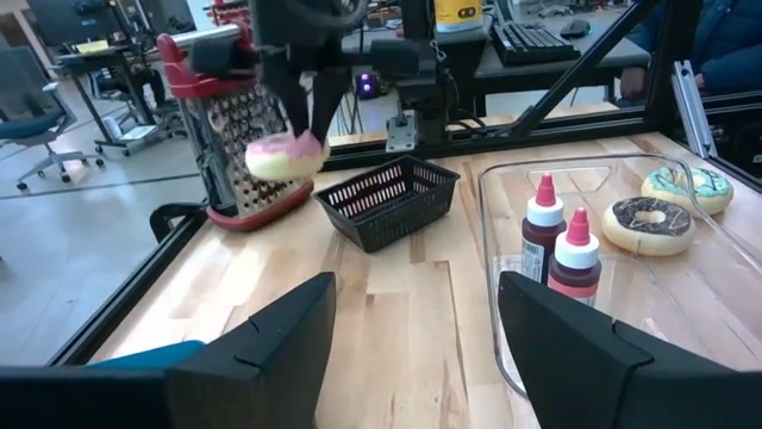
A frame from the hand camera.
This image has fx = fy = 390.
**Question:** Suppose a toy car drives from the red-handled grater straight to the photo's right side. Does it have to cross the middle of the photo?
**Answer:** Yes.

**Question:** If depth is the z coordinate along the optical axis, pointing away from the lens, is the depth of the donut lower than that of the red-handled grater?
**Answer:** Yes.

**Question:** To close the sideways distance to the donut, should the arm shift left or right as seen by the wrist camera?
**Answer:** Left.

